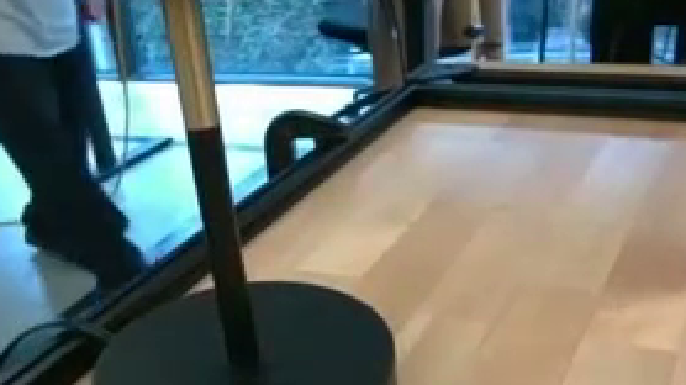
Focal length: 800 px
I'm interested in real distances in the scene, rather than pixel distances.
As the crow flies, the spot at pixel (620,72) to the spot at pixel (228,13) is 3.135 meters.
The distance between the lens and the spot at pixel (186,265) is 0.514 meters.
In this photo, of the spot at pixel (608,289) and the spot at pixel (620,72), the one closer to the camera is the spot at pixel (608,289).
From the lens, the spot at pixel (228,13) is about 3.773 meters away.
